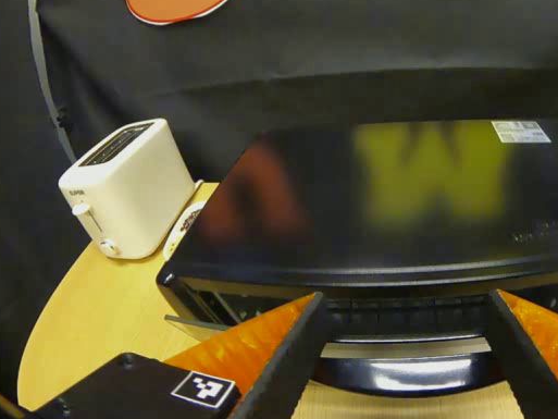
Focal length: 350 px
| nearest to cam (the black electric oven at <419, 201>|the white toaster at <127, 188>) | the black electric oven |
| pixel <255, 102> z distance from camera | 63.1 cm |
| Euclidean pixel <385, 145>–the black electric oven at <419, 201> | 9.1 cm |
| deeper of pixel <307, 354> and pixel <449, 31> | pixel <449, 31> |
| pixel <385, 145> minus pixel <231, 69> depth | -32.9 cm |
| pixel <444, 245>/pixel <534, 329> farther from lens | pixel <444, 245> |
